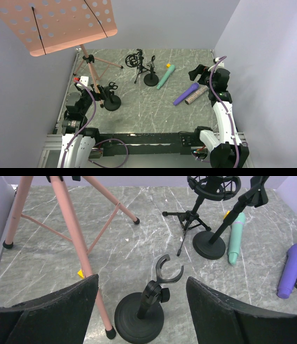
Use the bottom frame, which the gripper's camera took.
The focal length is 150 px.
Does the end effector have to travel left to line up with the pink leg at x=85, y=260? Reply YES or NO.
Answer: YES
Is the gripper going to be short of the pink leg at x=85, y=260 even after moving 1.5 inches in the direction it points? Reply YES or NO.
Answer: YES
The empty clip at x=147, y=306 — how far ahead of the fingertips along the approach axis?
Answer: approximately 1.1 inches
